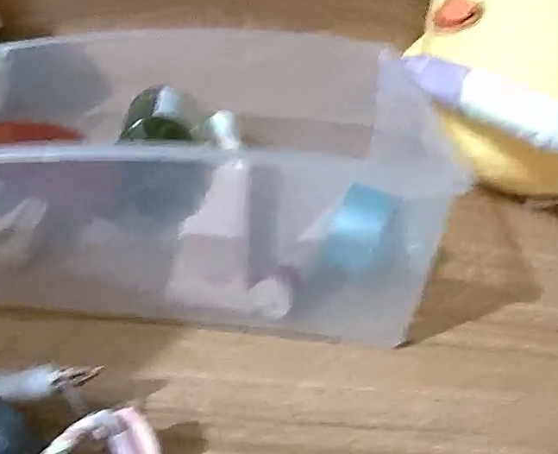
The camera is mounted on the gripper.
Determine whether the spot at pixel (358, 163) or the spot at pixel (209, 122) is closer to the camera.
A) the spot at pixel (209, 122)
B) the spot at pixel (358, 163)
B
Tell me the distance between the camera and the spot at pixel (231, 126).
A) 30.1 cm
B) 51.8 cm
A
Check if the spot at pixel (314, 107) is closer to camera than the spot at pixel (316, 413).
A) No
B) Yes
A
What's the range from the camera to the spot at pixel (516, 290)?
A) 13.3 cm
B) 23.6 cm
B
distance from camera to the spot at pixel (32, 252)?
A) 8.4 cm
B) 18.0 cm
B
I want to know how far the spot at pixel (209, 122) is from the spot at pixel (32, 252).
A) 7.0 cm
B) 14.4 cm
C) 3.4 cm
B
